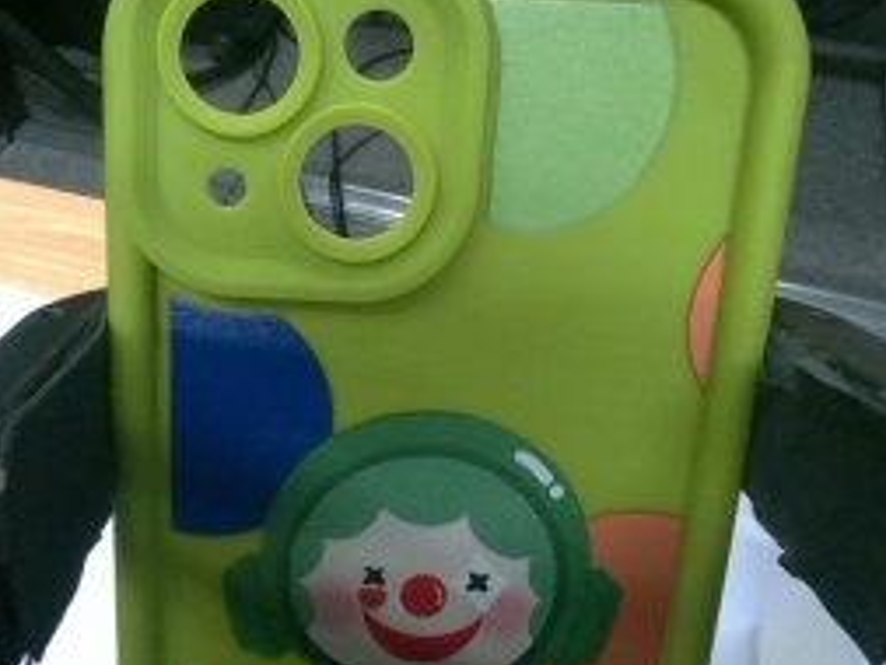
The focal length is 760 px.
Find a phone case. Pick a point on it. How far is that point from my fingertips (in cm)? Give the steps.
Where the fingertips would meet: at (405, 350), depth ≈ 11.2 cm
Phone case: at (453, 117), depth ≈ 7.5 cm
Forward = object depth - fingertip depth = 7.5 - 11.2 = -3.7 cm
Right of the fingertips ≈ 0.2 cm
Down from the fingertips ≈ -2.6 cm
Straight-line distance = √(forward² + right² + down²) = √((-3.7)² + 0.2² + (-2.6)²) = 4.5 cm
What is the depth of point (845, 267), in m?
1.246
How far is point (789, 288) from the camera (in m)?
1.226
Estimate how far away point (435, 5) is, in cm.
7.4
